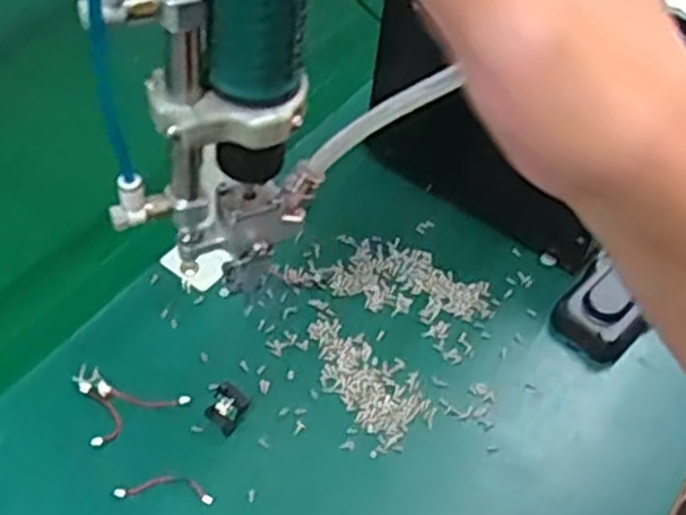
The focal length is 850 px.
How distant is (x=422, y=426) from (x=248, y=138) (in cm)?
25.1

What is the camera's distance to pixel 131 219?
33.2cm

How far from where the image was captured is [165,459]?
471 millimetres

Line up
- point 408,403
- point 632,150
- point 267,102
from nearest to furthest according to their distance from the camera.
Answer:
point 632,150, point 267,102, point 408,403

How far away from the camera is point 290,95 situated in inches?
11.91

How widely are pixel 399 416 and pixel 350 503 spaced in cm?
5.8

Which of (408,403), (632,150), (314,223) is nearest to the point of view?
(632,150)

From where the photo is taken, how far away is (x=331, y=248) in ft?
1.891

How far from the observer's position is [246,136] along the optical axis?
303 millimetres

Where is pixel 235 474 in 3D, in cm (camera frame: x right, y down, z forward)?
(-6.0, 12.0, 47.0)

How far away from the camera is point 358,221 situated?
1.914ft

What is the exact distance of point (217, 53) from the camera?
285 millimetres

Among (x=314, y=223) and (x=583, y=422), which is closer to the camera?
(x=583, y=422)

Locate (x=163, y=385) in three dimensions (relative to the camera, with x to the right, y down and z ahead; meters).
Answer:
(-0.104, 0.075, 0.498)

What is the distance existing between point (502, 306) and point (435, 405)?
3.52 inches

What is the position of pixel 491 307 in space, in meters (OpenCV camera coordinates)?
(0.098, 0.033, 0.551)

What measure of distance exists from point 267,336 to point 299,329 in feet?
0.067

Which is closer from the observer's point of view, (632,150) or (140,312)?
(632,150)

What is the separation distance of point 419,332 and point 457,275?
5.3cm

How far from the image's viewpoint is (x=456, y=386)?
0.512m

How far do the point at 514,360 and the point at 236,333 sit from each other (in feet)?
0.574

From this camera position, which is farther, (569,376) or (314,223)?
(314,223)

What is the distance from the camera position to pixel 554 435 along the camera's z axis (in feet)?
1.655
